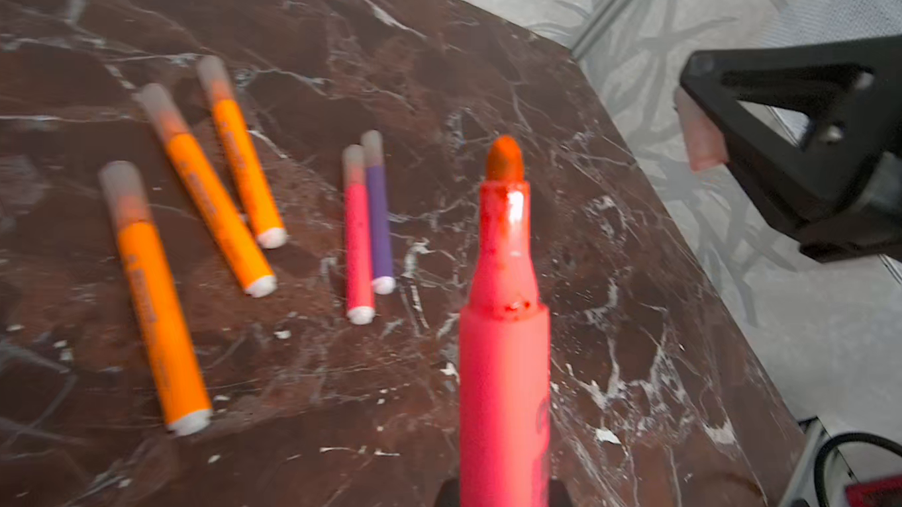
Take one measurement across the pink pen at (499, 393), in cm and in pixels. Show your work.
True size ≈ 1.4 cm
Edges: (459, 393), (549, 393)
Apparent size = 549 - 459 = 90 px
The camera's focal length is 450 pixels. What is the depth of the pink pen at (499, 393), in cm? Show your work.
Depth = focal length × true size / apparent size = 450 × 1.4 / 90 = 7.0 cm
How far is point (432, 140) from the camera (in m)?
0.424
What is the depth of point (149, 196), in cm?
24.1
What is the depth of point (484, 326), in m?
0.067
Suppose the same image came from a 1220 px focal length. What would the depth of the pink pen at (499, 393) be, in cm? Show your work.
Depth = focal length × true size / apparent size = 1220 × 1.4 / 90 = 19.0 cm
